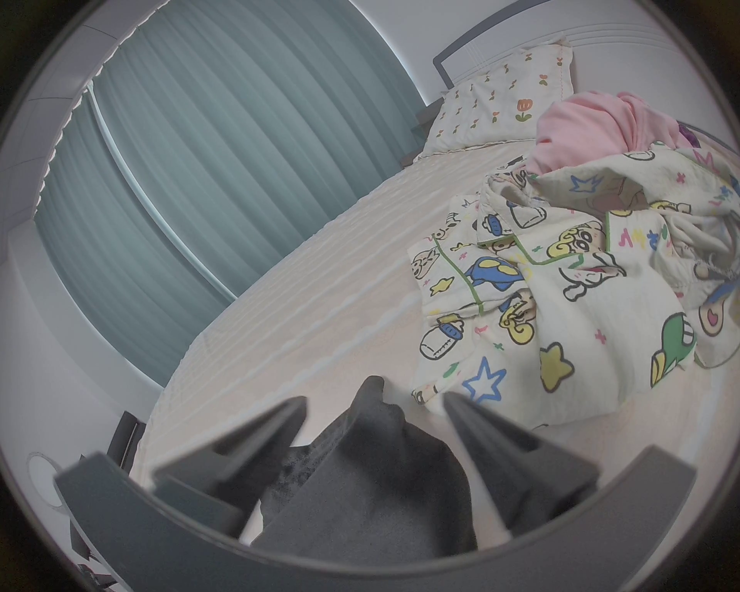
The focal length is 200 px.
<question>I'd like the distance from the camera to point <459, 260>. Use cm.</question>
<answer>About 15.7 centimetres from the camera.</answer>
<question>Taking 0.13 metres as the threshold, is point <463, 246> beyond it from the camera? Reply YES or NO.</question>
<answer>YES</answer>
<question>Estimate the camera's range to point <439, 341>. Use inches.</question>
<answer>Maybe 5.1 inches.</answer>
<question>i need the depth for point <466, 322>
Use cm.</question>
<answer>Close to 12.5 centimetres.</answer>
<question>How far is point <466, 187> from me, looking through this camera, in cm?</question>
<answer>Somewhere near 32.2 centimetres.</answer>
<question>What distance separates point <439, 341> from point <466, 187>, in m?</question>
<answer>Around 0.331 metres.</answer>
